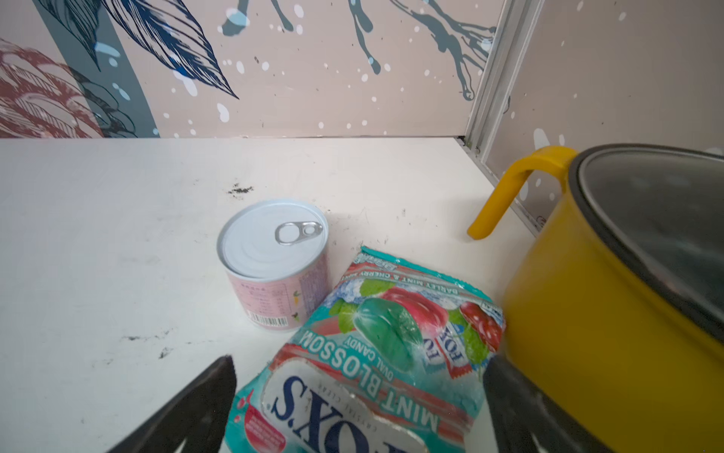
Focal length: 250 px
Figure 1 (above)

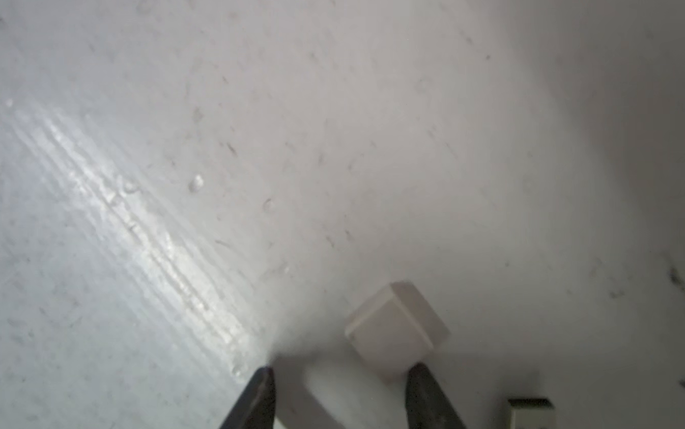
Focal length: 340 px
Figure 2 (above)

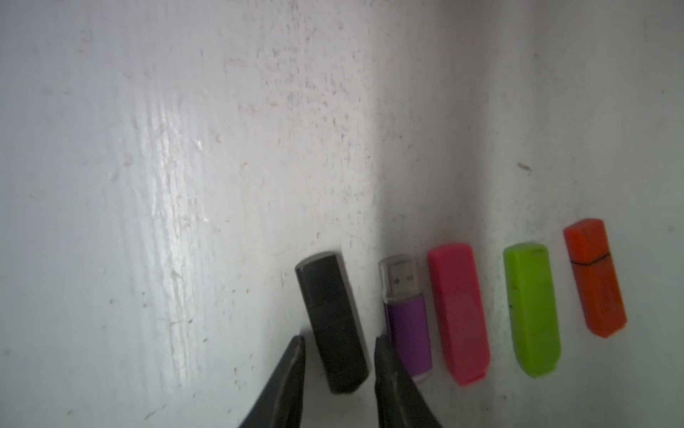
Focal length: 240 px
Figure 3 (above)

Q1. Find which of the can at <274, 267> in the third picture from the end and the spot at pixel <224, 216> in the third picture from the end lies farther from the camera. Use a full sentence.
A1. Between the can at <274, 267> in the third picture from the end and the spot at pixel <224, 216> in the third picture from the end, the one lying at greater depth is the spot at pixel <224, 216> in the third picture from the end.

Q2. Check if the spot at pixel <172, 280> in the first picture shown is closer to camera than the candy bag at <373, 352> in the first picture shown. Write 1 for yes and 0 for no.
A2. 0

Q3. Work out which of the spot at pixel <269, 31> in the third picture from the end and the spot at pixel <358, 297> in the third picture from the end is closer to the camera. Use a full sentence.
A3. Between the spot at pixel <269, 31> in the third picture from the end and the spot at pixel <358, 297> in the third picture from the end, the lens is nearest to the spot at pixel <358, 297> in the third picture from the end.

